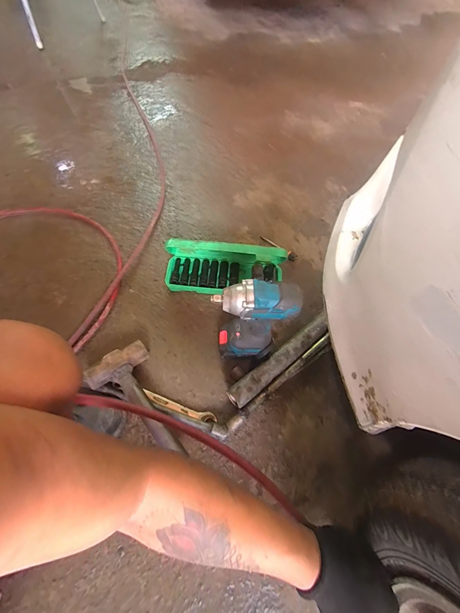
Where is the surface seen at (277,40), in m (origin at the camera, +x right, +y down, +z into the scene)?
(0.235, -1.320, 1.426)

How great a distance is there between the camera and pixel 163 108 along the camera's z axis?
111.4 centimetres

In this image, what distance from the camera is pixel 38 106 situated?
3.508 feet

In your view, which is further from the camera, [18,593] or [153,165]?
[153,165]

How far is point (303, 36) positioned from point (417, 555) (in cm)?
197.7

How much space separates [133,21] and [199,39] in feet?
1.26

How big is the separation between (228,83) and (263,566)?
1.61 m

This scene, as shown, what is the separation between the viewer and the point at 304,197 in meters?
0.90

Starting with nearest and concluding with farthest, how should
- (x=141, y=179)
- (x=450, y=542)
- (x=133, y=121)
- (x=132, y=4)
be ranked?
(x=450, y=542) < (x=141, y=179) < (x=133, y=121) < (x=132, y=4)

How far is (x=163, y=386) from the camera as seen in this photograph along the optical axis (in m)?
0.61

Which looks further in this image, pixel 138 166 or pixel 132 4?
pixel 132 4

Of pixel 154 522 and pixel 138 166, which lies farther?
pixel 138 166

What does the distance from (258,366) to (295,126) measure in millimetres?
959

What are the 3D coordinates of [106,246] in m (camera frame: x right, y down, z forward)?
(-0.337, -0.165, 0.788)

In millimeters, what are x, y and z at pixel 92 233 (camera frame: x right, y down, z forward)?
(-385, -204, 808)

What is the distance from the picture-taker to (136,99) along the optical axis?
3.727 ft

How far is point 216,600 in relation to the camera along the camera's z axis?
45.9 cm

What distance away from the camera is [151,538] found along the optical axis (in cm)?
26.6

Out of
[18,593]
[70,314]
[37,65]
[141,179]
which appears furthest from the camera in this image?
[37,65]

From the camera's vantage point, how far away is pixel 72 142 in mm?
991

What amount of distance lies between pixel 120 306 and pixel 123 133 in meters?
0.72

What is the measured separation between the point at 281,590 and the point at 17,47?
212.3cm

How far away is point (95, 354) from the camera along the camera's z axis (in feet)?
2.10
